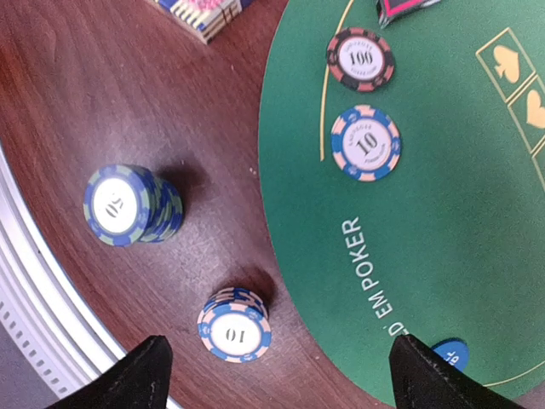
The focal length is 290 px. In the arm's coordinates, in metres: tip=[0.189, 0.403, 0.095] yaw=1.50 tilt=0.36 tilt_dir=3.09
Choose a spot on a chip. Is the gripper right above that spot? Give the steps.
Chip: at (360, 57)
Where the gripper would land: (281, 286)
Error right in the picture ≈ 0.048 m
Error up in the picture ≈ 0.133 m
Picture right, in the arm's axes = (cos(yaw), sin(yaw)) = (cos(1.50), sin(1.50)) = (0.071, 0.997)
Picture up, in the arm's axes = (-sin(yaw), cos(yaw)) = (-0.997, 0.071)
Move = error right × picture right + error up × picture up = 0.048 × (0.071, 0.997) + 0.133 × (-0.997, 0.071) = (-0.129, 0.057) m
New position = tip + move = (0.189, 0.403) + (-0.129, 0.057) = (0.060, 0.460) m
Distance to move = √((-0.129)² + 0.057²) = 0.141 m
Lined up (within 0.02 m)? 0.141 ≥ 0.02, so no
